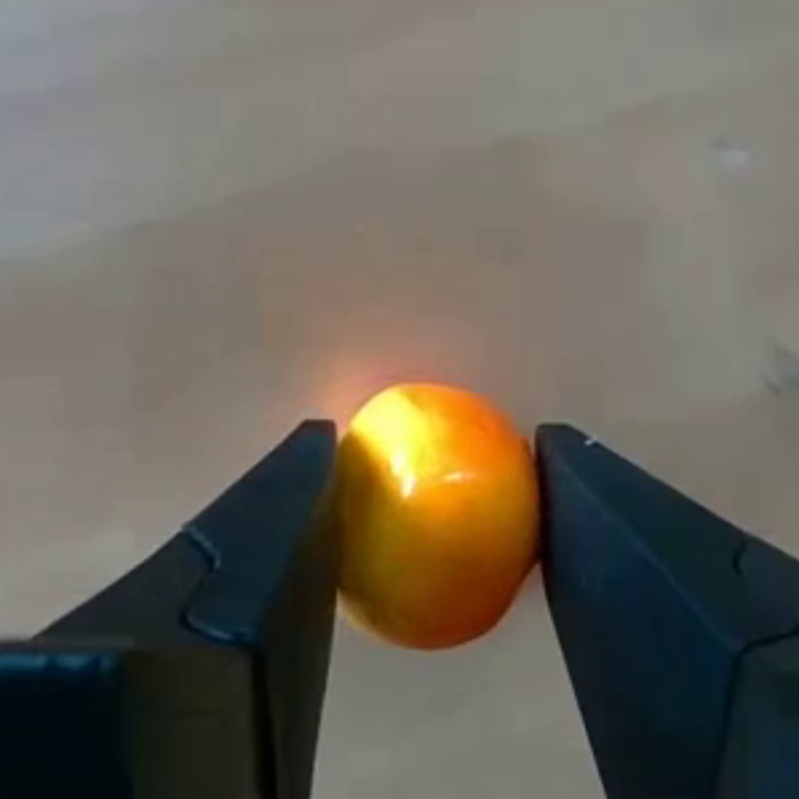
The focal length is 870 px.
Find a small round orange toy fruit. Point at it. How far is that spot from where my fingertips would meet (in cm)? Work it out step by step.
Where the fingertips would meet: at (433, 476), depth ≈ 11.0 cm
Small round orange toy fruit: at (434, 460), depth ≈ 9.4 cm
Forward = object depth - fingertip depth = 9.4 - 11.0 = -1.6 cm
Right of the fingertips ≈ -0.1 cm
Down from the fingertips ≈ -0.4 cm
Total distance = sqrt(forward^2 + right^2 + down^2) = sqrt((-1.6)^2 + (-0.1)^2 + (-0.4)^2) = 1.7 cm
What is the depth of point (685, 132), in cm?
11.3
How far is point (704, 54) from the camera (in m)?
0.111
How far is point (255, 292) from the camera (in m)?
0.113
